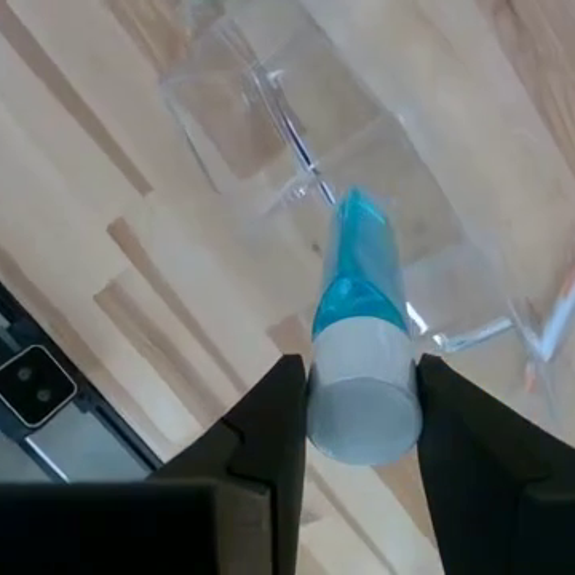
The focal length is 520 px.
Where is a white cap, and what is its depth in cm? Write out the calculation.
Location: (364, 420)
Edge pixels: (364, 317), (364, 463)
Size in the image = 463 − 317 = 146 px
Real size ≈ 2.7 cm
Distance = focal length × real size ÷ size in the image = 520 × 2.7 ÷ 146 = 9.6 cm
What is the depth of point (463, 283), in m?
0.255
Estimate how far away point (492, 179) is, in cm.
23.0
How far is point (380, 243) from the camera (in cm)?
15.0
